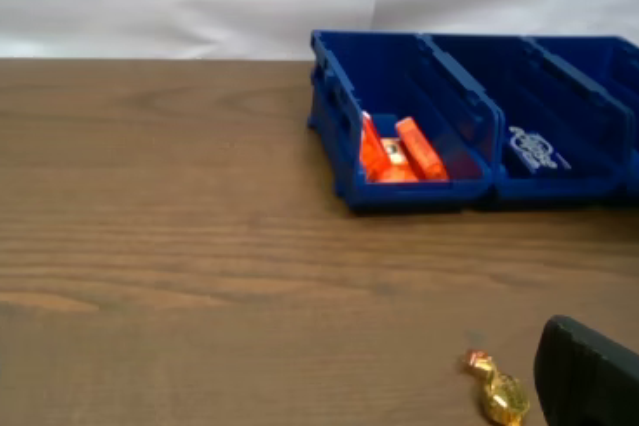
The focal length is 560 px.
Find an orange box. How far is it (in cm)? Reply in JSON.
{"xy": [422, 152], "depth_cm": 42.2}
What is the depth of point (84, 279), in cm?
33.9
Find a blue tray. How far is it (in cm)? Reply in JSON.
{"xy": [572, 98], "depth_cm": 44.1}
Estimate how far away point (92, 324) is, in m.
0.310
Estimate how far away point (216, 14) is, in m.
0.600
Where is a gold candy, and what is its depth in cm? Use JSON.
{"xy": [502, 392], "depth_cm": 27.5}
